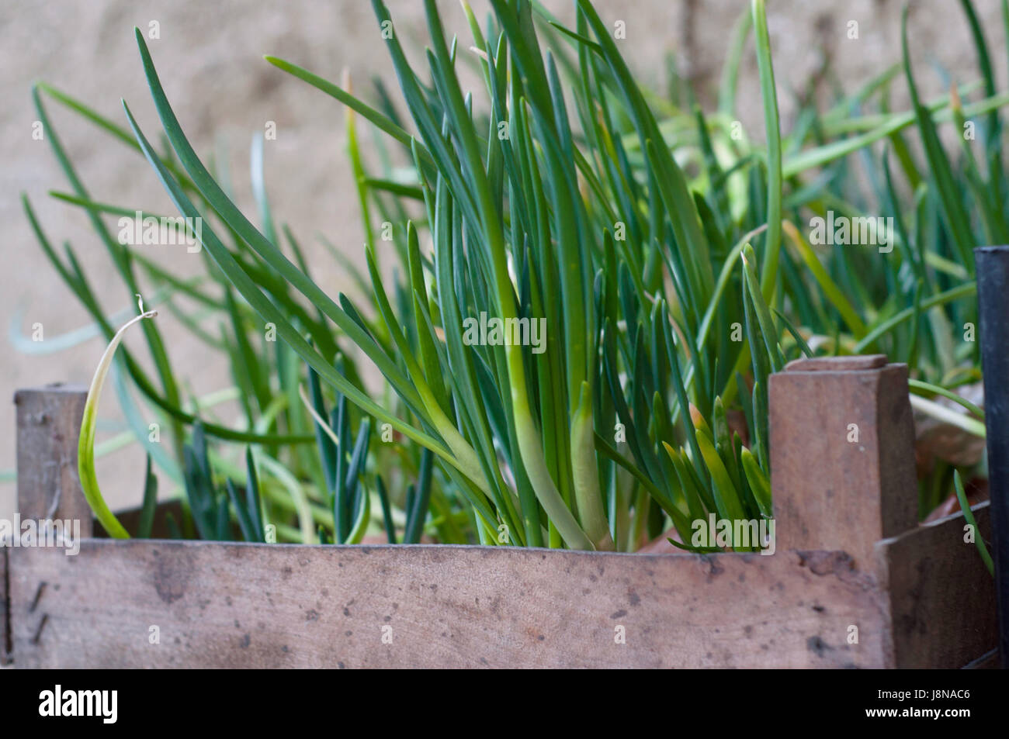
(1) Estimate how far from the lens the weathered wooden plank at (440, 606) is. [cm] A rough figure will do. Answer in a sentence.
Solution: The weathered wooden plank at (440, 606) lies at roughly 42 centimeters from the camera.
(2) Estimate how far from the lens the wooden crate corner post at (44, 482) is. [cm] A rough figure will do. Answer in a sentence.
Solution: The wooden crate corner post at (44, 482) lies at roughly 49 centimeters from the camera.
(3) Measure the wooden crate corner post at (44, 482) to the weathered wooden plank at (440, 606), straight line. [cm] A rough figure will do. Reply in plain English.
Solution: Straight-line distance, the wooden crate corner post at (44, 482) to the weathered wooden plank at (440, 606): 17 centimeters.
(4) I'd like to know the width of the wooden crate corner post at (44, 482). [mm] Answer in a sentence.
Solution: For the wooden crate corner post at (44, 482), the width is 24 millimeters.
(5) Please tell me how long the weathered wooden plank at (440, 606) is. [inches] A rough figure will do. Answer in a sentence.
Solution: Along its longest axis, the weathered wooden plank at (440, 606) measures 11 inches.
